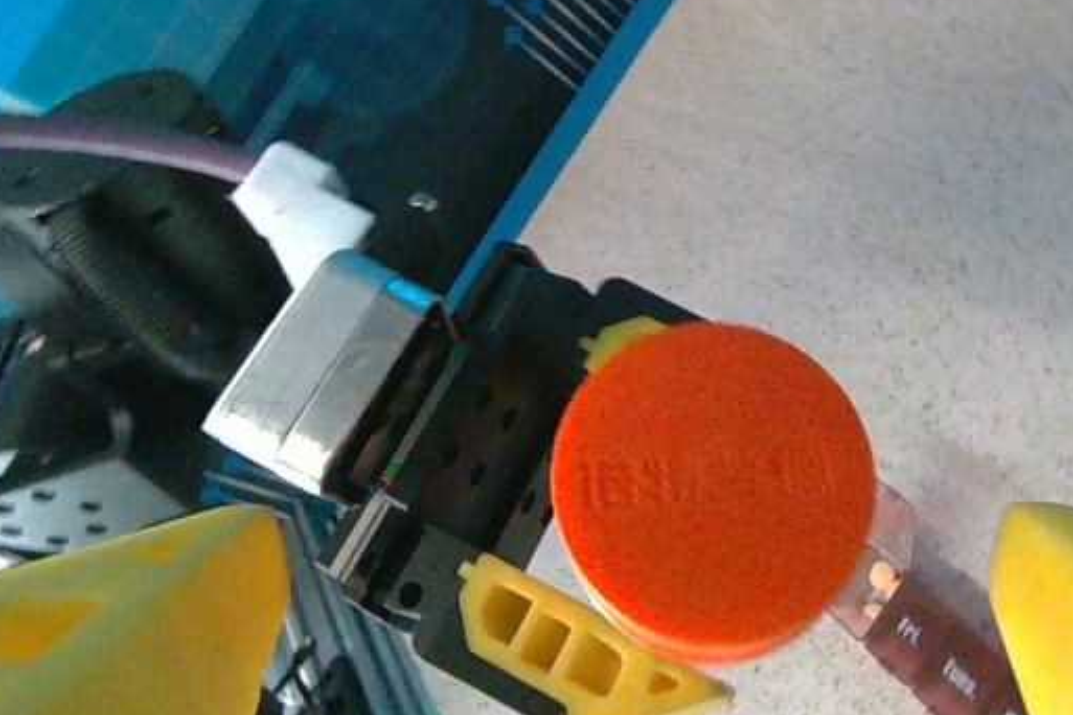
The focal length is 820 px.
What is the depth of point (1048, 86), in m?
0.48
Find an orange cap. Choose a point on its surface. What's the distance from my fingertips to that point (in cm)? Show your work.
Where the fingertips would meet: pixel (636, 546), depth ≈ 9.3 cm
Orange cap: pixel (712, 454), depth ≈ 12.4 cm
Forward = object depth − fingertip depth = 12.4 − 9.3 = 3.1 cm
Right of the fingertips ≈ 1.2 cm
Down from the fingertips ≈ -0.2 cm
Distance = √(forward² + right² + down²) = √(3.1² + 1.2² + (-0.2)²) = 3.3 cm
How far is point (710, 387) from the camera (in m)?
0.13
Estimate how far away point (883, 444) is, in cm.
44.3
